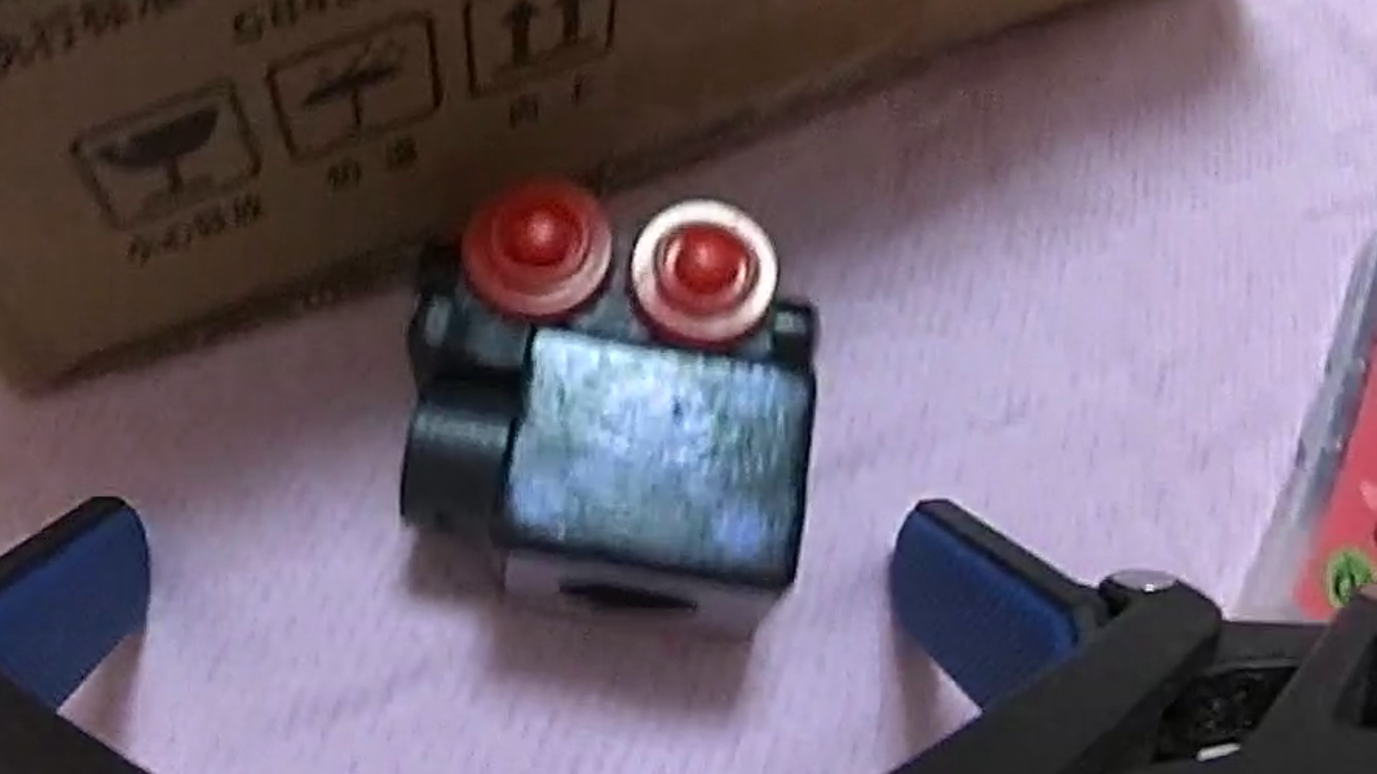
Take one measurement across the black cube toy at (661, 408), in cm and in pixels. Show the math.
Physical span ~ 4.9 cm
Edge pixels: (413, 376), (809, 428)
Span in pixels = sqrt((809 - 413)**2 + (428 - 376)**2) = 399 px
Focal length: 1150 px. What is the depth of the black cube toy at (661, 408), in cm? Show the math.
Distance = focal length * physical span / span in pixels = 1150 * 4.9 / 399 = 14.1 cm
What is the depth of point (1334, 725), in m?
0.06
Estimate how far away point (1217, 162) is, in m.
0.18
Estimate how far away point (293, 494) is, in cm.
15.4
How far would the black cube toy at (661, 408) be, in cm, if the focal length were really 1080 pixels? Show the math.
Distance = focal length * physical span / span in pixels = 1080 * 4.9 / 399 = 13.3 cm
